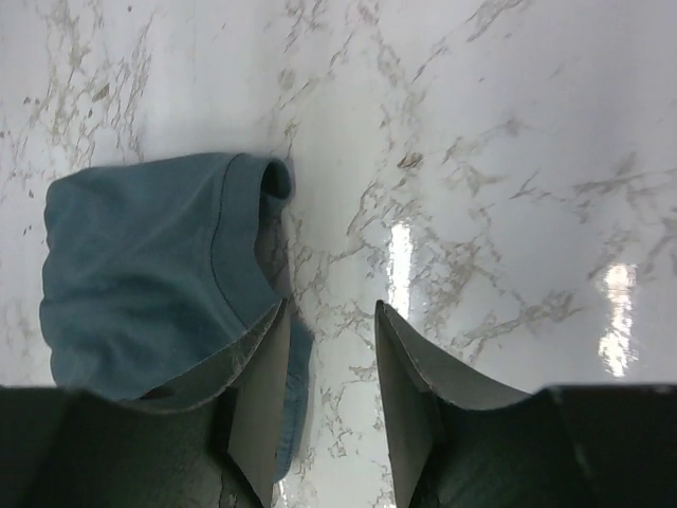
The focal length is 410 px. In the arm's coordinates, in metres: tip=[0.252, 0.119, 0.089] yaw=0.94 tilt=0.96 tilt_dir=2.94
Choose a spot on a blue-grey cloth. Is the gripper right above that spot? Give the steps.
Blue-grey cloth: pixel (153, 280)
Going straight down, the gripper lands at: (409, 291)
Gap right in the image ≈ -0.150 m
Gap up in the image ≈ 0.004 m
Image right, in the arm's axes = (cos(yaw), sin(yaw)) = (cos(0.94), sin(0.94)) = (0.590, 0.808)
Image up, in the arm's axes = (-sin(yaw), cos(yaw)) = (-0.808, 0.590)
Move = gap right * image right + gap up * image up = -0.150 * (0.590, 0.808) + 0.004 * (-0.808, 0.590) = (-0.092, -0.119) m
Goal = tip + move = (0.252, 0.119) + (-0.092, -0.119) = (0.160, 0.000) m
Length of the move = sqrt((-0.092)^2 + (-0.119)^2) = 0.150 m
Lined up (within 0.02 m)? 0.150 >= 0.02, so no
